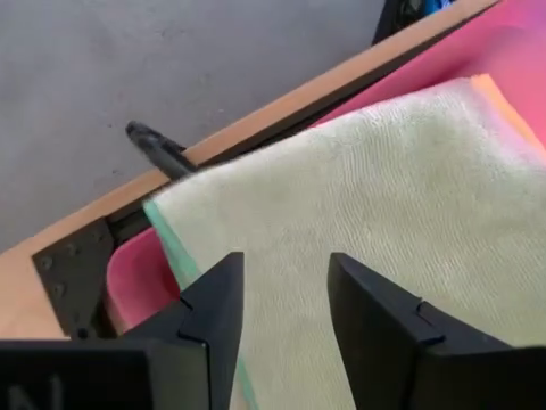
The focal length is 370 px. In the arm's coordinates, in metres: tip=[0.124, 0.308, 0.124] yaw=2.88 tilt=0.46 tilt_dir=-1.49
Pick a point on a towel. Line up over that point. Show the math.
Towel: pixel (410, 186)
Spot straight below the gripper: (302, 257)
Offset right in the picture: about 0.055 m
Offset up in the picture: about 0.037 m
Picture right, in the arm's axes = (cos(yaw), sin(yaw)) = (cos(2.88), sin(2.88)) = (-0.966, 0.259)
Picture up, in the arm's axes = (-sin(yaw), cos(yaw)) = (-0.259, -0.966)
Move = offset right * picture right + offset up * picture up = 0.055 * (-0.966, 0.259) + 0.037 * (-0.259, -0.966) = (-0.063, -0.021) m
Goal = tip + move = (0.124, 0.308) + (-0.063, -0.021) = (0.061, 0.287) m
Length of the move = sqrt((-0.063)^2 + (-0.021)^2) = 0.066 m
Lined up before moving (within 0.02 m)? 0.066 >= 0.02, so no
